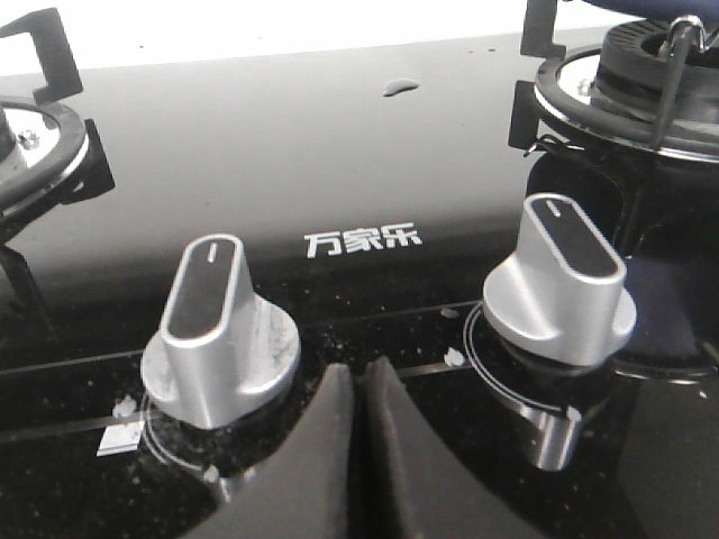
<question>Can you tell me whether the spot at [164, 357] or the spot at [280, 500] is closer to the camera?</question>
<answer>spot at [280, 500]</answer>
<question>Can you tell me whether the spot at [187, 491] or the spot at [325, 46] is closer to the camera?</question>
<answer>spot at [187, 491]</answer>
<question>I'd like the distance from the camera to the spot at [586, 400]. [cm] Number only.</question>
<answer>15.9</answer>
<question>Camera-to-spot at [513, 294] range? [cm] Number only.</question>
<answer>16.6</answer>
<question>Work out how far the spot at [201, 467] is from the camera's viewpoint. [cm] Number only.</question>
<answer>14.8</answer>
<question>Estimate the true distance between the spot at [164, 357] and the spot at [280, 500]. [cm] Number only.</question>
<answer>10.3</answer>
